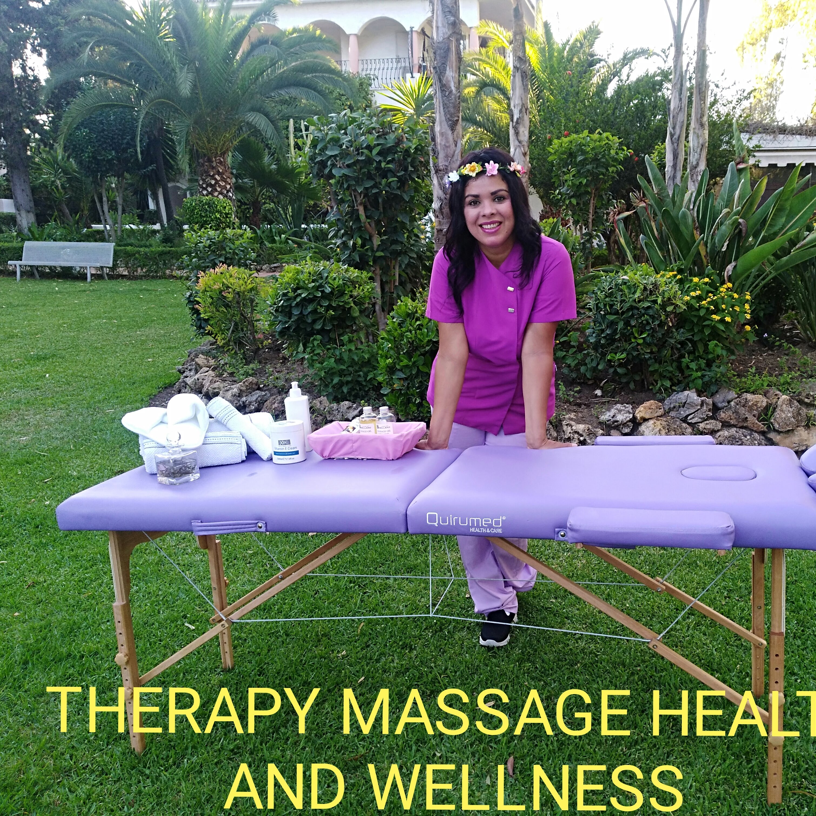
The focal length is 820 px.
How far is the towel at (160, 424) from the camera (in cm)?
238.0
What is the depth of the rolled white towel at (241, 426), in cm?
239.5
